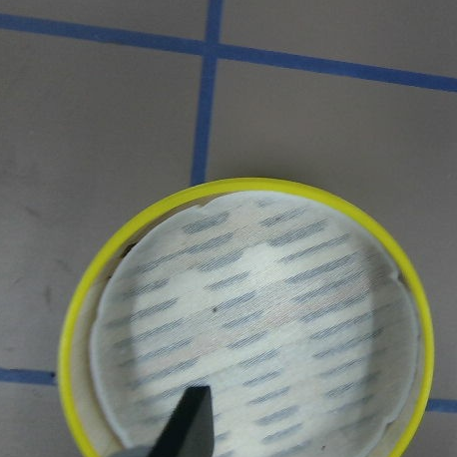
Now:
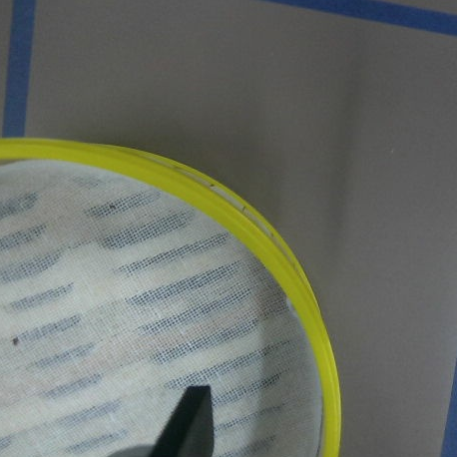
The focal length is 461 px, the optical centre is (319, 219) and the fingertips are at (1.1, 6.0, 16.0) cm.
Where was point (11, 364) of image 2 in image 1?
[212, 325]
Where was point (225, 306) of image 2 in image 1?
[348, 282]
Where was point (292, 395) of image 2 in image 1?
[393, 341]
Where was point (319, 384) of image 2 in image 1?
[415, 329]
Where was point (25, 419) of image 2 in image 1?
[218, 363]
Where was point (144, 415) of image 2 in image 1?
[296, 358]
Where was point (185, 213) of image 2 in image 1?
[324, 221]
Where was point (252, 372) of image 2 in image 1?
[366, 326]
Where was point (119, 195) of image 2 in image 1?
[283, 210]
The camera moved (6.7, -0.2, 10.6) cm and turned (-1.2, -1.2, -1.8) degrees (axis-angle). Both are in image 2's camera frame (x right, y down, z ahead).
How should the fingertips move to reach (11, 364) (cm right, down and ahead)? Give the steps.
Match in image 1: (212, 325)
Lens distortion: small
With the camera's turn undone = (212, 325) rotated by (1.2, 1.2, 1.8) degrees = (219, 311)
Disparity in x = 219 - 11 = 208 px
Pixels from centre = 219 - 319 = -100 px
Depth = (focal length · move right - pixels from centre · move ahead) / disparity = (461 · 6.7 - (-100) · 10.6) / 208 = (3088.7 - (-1060)) / 208 = 4148.7 / 208 = 19.9 cm
Right of the camera = (x - centre x) · depth / focal length = (11 - 319) · 19.9 / 461 = -13.3 cm
Down from the camera = (y - centre y) · depth / focal length = (364 - 219) · 19.9 / 461 = 6.3 cm
Offset = (right, down, depth) - fingertips = (-13.3, 6.3, 19.9) - (1.1, 6.0, 16.0) = (-14.4, 0.3, 3.9) cm
Would the fingertips close on that exact spot? no
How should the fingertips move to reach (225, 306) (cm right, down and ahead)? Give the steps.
Match in image 1: (348, 282)
Lens distortion: small
With the camera's turn undone = (348, 282) rotated by (1.2, 1.2, 1.8) degrees = (356, 273)
Disparity in x = 356 - 225 = 131 px
Pixels from centre = 356 - 319 = 37 px
Depth = (focal length · move right - pixels from centre · move ahead) / disparity = (461 · 6.7 - 37 · 10.6) / 131 = (3088.7 - 392.2) / 131 = 2696.5 / 131 = 20.6 cm
Right of the camera = (x - centre x) · depth / focal length = (225 - 319) · 20.6 / 461 = -4.2 cm
Down from the camera = (y - centre y) · depth / focal length = (306 - 219) · 20.6 / 461 = 3.9 cm
Offset = (right, down, depth) - fingertips = (-4.2, 3.9, 20.6) - (1.1, 6.0, 16.0) = (-5.3, -2.1, 4.6) cm
Would the fingertips close on that exact spot? no
